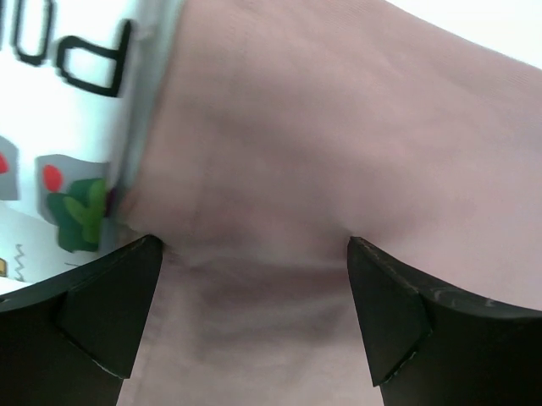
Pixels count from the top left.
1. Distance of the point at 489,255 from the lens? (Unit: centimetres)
15.3 centimetres
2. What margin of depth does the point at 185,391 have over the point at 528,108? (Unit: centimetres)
4.0 centimetres
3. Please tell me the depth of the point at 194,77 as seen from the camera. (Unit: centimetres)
13.4 centimetres
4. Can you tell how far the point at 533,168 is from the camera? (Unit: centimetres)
14.3 centimetres
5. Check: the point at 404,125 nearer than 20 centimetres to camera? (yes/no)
yes
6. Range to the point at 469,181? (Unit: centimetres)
14.5 centimetres
